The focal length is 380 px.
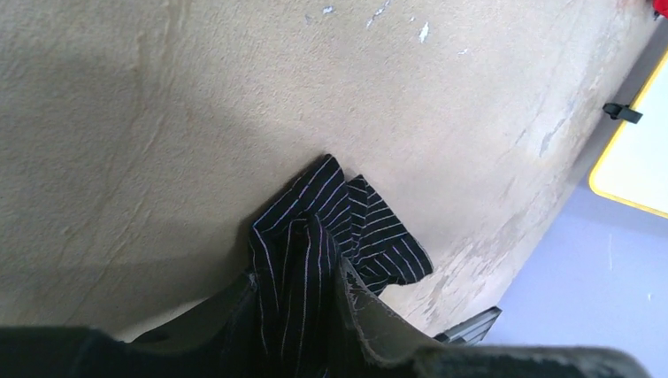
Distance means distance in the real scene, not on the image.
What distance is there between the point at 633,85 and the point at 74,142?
1.920ft

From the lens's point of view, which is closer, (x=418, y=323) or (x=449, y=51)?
(x=449, y=51)

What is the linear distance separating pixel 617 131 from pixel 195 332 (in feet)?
1.819

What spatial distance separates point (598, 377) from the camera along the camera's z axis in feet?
0.103

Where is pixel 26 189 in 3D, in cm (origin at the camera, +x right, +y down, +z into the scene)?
(-6.7, 0.0, 8.0)

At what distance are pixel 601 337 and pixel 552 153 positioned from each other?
420 mm

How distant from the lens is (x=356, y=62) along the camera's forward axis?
0.132 meters

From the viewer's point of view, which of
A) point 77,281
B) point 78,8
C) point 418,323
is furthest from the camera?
point 418,323

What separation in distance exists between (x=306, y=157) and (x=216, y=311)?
0.067 meters

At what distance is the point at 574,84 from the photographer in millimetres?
333

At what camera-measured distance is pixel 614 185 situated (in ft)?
1.618

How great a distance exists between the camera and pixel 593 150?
0.551m

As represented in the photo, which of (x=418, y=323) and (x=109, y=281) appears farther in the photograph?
(x=418, y=323)

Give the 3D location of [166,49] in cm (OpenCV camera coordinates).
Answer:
(-3.8, -3.2, 8.7)

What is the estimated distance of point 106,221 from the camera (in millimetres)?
96

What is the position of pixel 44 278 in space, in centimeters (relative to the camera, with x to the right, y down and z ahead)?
(-7.3, 2.2, 9.2)

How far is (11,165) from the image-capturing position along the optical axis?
7.6cm

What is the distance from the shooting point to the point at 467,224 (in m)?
0.316

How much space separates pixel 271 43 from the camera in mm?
105

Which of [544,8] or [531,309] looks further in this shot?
[531,309]

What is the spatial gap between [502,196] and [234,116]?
0.304 m

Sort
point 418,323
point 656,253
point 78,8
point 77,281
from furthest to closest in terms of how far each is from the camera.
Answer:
1. point 656,253
2. point 418,323
3. point 77,281
4. point 78,8

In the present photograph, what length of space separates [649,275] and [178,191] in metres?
0.745
